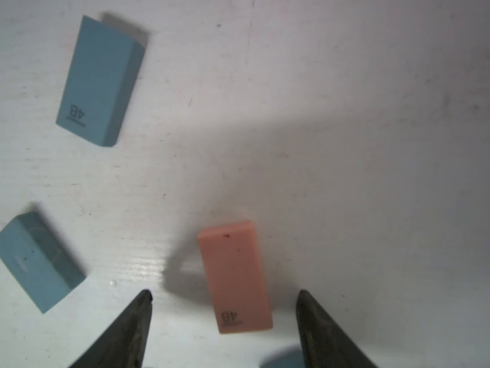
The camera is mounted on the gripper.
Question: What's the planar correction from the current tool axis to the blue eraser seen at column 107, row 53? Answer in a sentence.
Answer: Shift 0.046 m left and 0.095 m up.

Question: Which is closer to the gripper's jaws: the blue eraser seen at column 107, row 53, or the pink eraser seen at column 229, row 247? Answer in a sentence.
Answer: The pink eraser is the nearer one.

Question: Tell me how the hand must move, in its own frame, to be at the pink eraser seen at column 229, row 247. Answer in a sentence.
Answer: Go 0.003 m right, 0.026 m up and 0.006 m forward.

